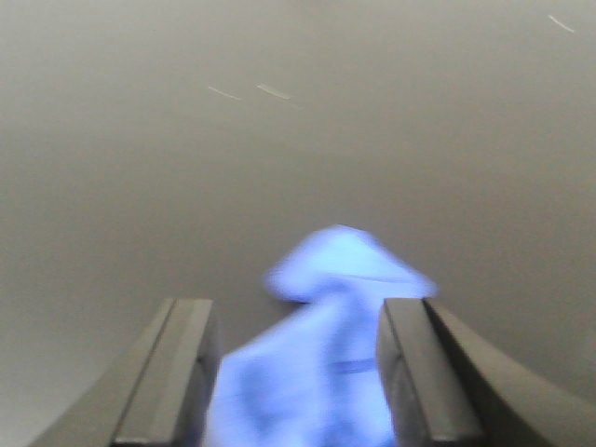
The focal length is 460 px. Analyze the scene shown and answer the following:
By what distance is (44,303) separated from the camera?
31.6cm

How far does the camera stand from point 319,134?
402 mm

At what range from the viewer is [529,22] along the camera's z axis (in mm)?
512

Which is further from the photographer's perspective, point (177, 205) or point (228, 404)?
point (177, 205)

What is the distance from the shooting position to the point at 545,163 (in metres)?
0.392

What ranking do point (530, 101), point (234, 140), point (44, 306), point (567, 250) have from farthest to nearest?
point (530, 101) → point (234, 140) → point (567, 250) → point (44, 306)

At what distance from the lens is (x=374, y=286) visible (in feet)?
0.998

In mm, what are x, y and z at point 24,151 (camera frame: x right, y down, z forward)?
(-229, -48, 389)

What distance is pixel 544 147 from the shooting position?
0.403 meters

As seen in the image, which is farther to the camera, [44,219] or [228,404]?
[44,219]

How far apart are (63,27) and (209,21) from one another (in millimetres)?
152

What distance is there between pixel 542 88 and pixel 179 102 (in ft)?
1.138

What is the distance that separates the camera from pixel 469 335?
0.298 feet

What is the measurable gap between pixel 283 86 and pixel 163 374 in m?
0.383

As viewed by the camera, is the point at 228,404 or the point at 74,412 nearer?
the point at 74,412

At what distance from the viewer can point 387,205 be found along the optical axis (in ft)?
1.194

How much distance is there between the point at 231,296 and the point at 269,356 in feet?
0.182

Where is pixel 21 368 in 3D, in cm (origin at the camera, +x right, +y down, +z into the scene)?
(-17.4, 10.1, 29.4)

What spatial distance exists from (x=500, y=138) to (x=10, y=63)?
0.466 m

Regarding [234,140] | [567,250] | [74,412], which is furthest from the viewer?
[234,140]

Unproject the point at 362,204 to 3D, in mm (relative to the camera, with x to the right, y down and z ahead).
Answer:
(51, -3, 364)

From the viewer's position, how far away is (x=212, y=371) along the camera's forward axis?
0.331ft

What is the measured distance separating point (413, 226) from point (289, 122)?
5.65 inches
